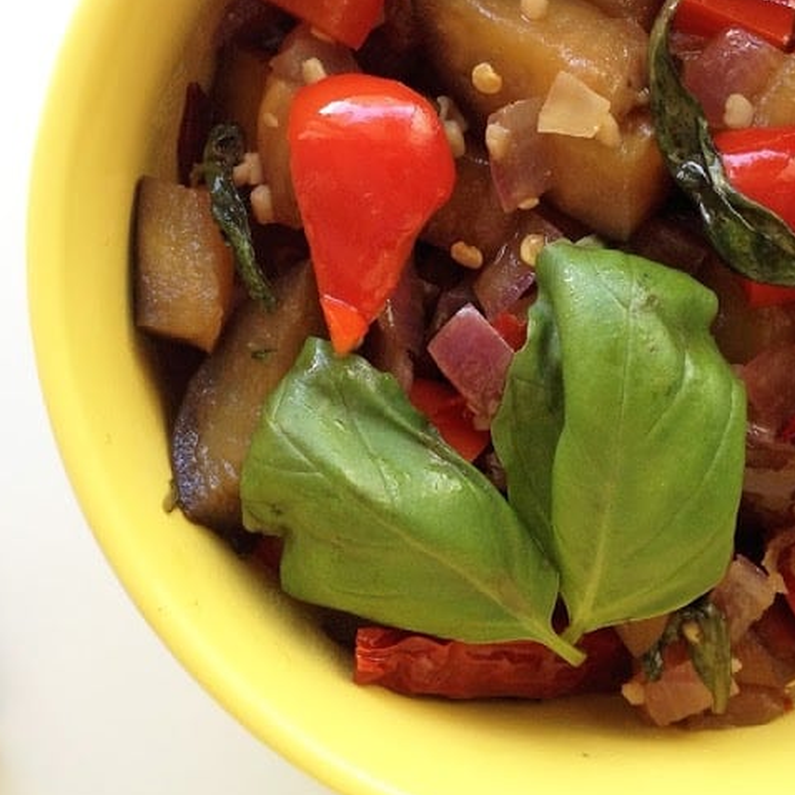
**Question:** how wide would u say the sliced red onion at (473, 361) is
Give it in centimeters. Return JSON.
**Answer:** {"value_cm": 1.0}

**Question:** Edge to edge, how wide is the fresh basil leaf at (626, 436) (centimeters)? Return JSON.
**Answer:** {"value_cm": 2.9}

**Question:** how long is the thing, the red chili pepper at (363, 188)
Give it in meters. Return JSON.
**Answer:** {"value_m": 0.034}

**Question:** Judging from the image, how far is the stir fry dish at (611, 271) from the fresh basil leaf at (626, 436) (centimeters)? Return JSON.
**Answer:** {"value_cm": 2.0}

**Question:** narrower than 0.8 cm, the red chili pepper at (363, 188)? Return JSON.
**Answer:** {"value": false}

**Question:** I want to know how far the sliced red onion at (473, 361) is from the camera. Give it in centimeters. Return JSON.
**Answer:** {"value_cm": 29.0}

